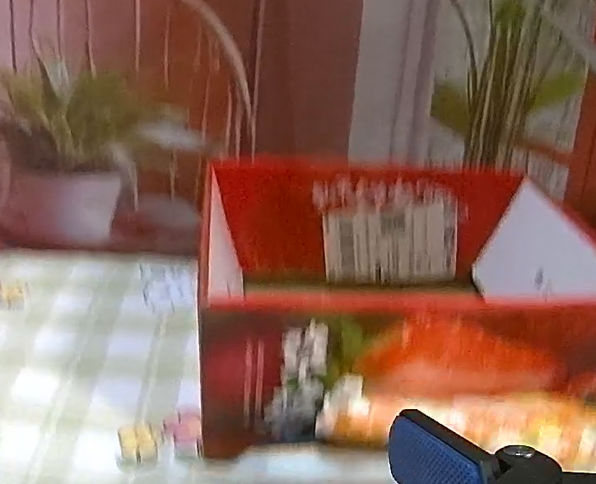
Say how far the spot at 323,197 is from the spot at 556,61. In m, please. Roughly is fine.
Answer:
0.33 meters
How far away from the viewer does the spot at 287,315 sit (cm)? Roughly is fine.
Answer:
34 centimeters
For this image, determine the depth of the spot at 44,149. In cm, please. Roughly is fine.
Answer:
65 centimeters
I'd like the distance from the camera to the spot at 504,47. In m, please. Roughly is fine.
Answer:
0.62 meters
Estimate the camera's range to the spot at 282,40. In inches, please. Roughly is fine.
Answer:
24 inches
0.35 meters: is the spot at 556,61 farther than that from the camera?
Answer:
yes
